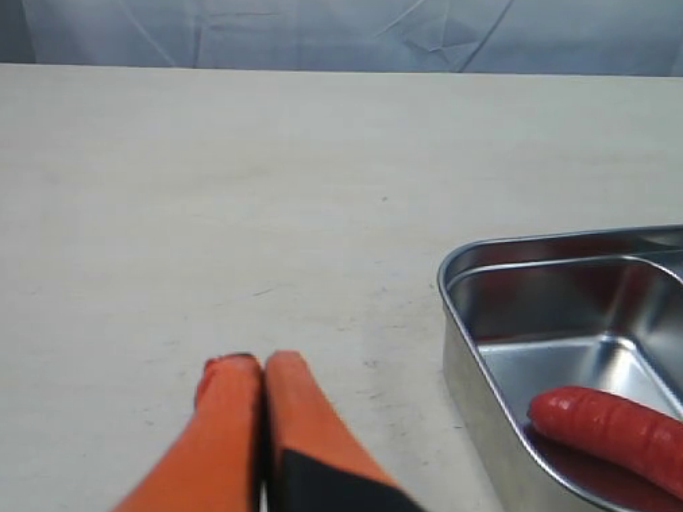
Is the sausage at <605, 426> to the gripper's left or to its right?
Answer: right
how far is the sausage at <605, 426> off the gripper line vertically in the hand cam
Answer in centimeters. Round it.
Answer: down 11cm
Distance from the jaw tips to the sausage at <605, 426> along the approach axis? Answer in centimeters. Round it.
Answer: approx. 14cm
